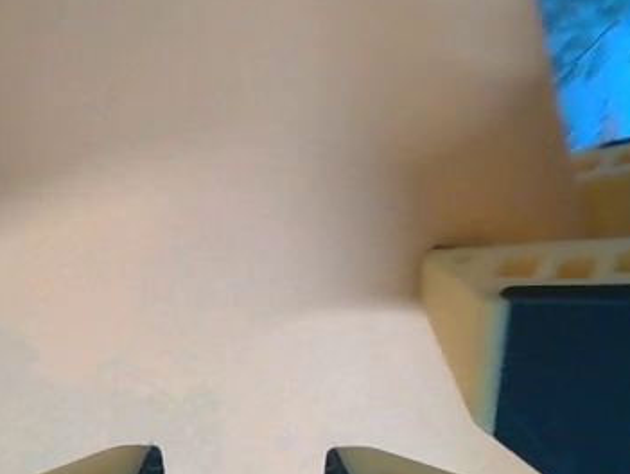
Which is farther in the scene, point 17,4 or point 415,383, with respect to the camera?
point 415,383

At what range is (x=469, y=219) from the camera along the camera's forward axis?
0.703 ft

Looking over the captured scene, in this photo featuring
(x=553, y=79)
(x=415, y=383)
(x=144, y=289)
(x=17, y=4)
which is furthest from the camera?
(x=553, y=79)

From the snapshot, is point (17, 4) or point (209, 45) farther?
point (209, 45)

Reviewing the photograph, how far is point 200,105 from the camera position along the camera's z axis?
155 mm

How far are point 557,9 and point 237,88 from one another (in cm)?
12.4

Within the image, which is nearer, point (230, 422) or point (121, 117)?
point (121, 117)

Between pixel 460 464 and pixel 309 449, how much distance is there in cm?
6.1

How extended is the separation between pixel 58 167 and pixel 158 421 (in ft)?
0.20

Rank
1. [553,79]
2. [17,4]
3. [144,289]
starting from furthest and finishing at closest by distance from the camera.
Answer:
[553,79], [144,289], [17,4]

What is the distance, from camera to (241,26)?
0.16 m

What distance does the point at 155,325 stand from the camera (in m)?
0.15

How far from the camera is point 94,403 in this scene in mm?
146

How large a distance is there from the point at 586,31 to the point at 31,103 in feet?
0.61

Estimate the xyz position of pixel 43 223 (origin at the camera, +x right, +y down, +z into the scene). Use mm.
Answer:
(-55, -3, 136)

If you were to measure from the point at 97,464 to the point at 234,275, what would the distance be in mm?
85

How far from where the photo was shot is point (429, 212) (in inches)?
8.02

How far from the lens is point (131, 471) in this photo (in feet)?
0.26

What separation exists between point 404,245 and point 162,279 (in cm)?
7.4

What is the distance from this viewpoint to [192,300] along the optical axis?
159 mm

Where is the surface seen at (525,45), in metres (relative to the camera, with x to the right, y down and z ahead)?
(0.064, -0.059, 0.223)

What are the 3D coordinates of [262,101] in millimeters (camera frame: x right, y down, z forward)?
(-13, -32, 165)

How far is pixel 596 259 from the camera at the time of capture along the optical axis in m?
0.14
